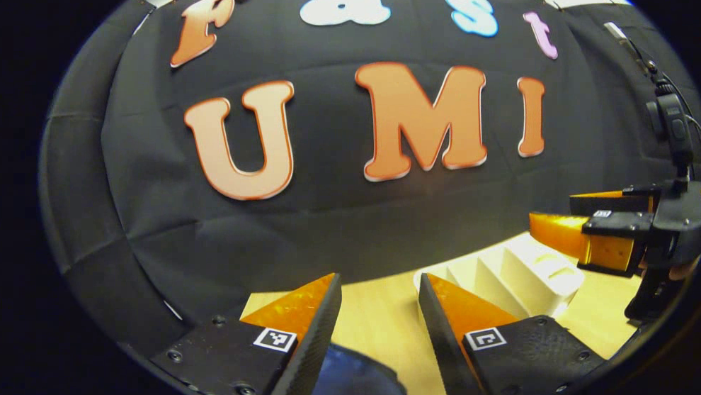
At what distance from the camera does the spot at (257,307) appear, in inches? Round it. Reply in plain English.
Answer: Around 26 in.
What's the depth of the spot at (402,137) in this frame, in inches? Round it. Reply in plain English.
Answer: Depth: 21 in.
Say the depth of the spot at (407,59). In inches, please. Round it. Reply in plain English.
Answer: It's roughly 18 in from the lens.
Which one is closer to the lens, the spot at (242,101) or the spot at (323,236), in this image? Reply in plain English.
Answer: The nearer one is the spot at (242,101).
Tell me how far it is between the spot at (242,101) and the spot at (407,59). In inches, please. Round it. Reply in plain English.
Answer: About 17 in apart.
